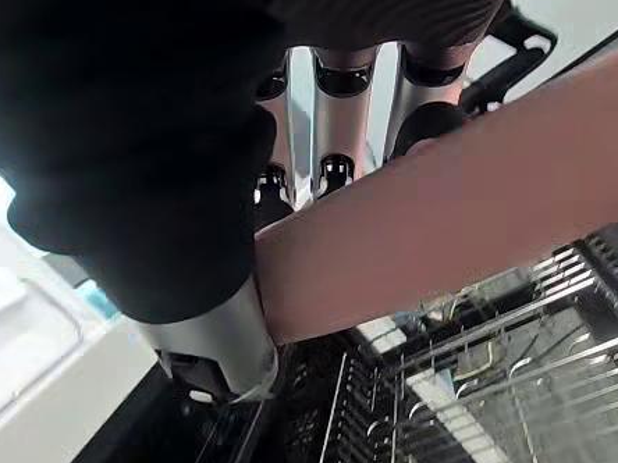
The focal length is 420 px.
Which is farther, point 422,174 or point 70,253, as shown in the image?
point 422,174

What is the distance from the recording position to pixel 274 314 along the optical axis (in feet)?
0.316

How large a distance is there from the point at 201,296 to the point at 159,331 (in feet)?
0.037

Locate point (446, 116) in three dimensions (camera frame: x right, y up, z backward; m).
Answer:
(0.035, 0.029, -0.117)

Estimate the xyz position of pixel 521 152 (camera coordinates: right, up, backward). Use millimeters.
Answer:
(41, 15, -89)

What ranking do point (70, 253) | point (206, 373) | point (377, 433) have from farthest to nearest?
1. point (377, 433)
2. point (206, 373)
3. point (70, 253)

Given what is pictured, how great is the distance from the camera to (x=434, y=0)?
70 mm

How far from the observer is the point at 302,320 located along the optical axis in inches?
3.87

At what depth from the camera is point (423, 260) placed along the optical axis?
0.094 m

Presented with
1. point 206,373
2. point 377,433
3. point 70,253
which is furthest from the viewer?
point 377,433

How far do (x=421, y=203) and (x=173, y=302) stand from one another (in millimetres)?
53

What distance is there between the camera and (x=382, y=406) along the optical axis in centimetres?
56.4

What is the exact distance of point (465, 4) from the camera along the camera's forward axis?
2.91 inches

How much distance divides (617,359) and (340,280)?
439mm

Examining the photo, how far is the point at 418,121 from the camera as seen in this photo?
0.397 ft

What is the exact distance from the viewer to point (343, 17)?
6.5 cm

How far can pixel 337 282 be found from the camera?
95 mm

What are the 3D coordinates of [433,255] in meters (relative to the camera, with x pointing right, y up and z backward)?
(0.026, -0.005, -0.093)

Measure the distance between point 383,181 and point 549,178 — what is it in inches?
1.22

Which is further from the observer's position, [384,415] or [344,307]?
[384,415]

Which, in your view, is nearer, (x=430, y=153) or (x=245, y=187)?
(x=245, y=187)

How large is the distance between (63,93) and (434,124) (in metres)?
0.094
